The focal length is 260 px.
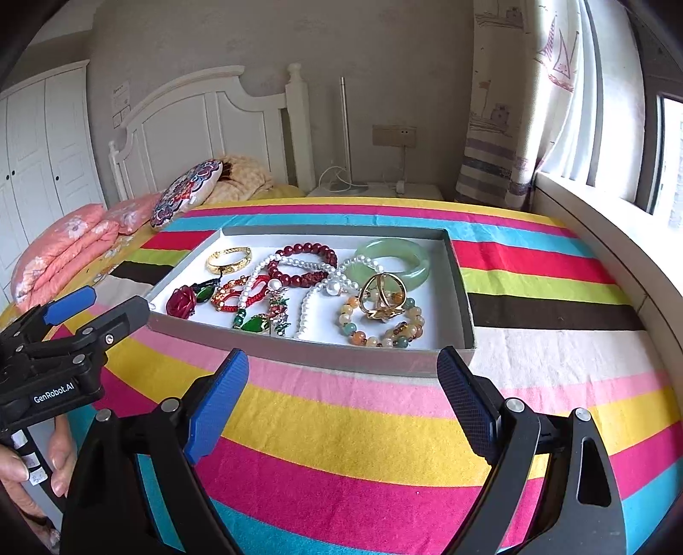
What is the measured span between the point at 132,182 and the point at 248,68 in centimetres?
115.1

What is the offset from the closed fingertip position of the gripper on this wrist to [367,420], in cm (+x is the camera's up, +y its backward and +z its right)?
(-4.9, -1.8, 1.4)

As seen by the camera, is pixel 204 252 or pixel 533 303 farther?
pixel 204 252

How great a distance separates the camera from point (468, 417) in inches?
2.93

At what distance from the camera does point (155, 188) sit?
1277 millimetres

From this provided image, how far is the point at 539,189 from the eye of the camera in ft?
1.513

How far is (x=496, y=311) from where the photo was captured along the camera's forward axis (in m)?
0.211

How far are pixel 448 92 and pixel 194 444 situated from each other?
3.794 feet

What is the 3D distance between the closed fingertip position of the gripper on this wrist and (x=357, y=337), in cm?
6.3

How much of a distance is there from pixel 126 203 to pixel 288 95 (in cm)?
126.0

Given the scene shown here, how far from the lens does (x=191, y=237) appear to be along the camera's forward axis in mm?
402

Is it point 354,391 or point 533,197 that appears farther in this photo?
point 533,197

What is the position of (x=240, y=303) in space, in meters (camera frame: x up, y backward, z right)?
(-0.020, -0.227, -0.094)

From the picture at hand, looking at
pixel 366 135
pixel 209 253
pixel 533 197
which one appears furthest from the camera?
pixel 366 135

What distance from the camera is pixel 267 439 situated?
0.139 m

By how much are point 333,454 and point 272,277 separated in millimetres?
181

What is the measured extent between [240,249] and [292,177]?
89.2 cm

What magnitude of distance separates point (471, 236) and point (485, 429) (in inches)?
12.47

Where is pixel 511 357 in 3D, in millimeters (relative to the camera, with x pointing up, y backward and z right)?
(-59, -169, 130)

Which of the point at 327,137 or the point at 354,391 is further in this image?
the point at 327,137

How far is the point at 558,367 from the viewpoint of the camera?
0.495 ft

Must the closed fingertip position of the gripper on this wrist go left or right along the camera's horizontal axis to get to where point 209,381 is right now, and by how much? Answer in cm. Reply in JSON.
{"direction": "left", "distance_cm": 5.0}

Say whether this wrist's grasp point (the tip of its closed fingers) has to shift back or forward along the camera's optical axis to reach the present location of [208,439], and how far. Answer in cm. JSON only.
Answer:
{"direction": "back", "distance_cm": 6.4}

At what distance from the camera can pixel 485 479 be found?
10.3 centimetres

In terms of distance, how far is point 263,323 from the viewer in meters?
0.211

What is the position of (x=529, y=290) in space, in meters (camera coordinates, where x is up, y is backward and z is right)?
(-0.009, -0.228, 0.197)

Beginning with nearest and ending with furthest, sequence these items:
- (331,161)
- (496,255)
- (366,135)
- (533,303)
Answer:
(533,303) → (496,255) → (366,135) → (331,161)
